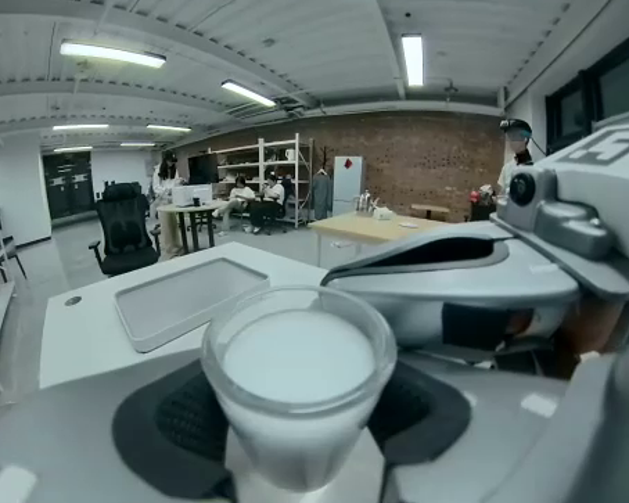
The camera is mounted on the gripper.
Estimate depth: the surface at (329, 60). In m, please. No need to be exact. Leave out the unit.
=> 1.8
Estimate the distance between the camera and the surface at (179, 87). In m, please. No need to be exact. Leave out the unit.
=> 2.1
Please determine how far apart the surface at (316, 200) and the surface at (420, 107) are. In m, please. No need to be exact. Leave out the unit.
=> 1.9
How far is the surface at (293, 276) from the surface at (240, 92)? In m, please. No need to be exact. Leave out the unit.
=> 2.6
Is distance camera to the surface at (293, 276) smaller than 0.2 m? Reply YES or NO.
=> NO
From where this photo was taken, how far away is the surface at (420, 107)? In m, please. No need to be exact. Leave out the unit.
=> 2.3
